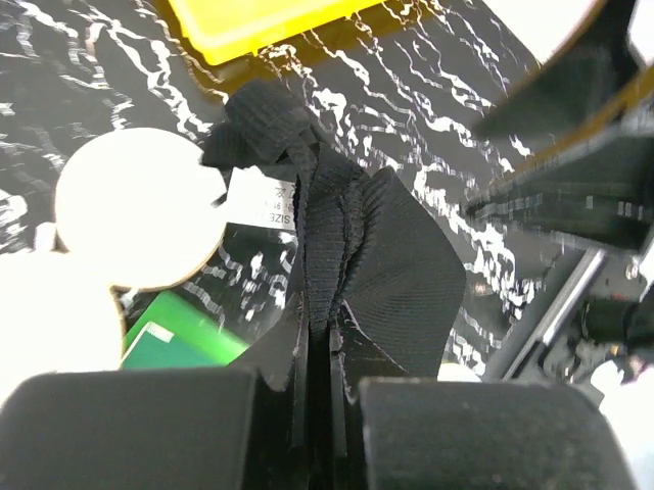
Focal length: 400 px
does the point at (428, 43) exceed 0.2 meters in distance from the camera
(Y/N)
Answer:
Y
